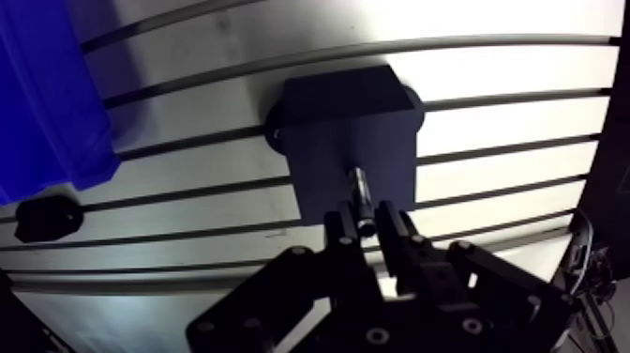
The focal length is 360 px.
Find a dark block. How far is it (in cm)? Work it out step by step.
Pixel: (328, 123)
Opposite edges: (281, 154), (416, 134)
Apparent size = sqrt((416 - 281)**2 + (154 - 134)**2) = 136 px
Actual size ~ 7.6 cm
Depth = focal length * actual size / apparent size = 360 * 7.6 / 136 = 20.1 cm
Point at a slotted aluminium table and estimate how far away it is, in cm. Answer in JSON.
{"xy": [488, 70], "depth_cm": 23.6}
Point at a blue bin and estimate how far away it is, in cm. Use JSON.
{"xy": [41, 95], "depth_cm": 17.8}
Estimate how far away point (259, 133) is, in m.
0.279
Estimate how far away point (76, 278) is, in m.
0.403
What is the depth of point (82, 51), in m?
0.222
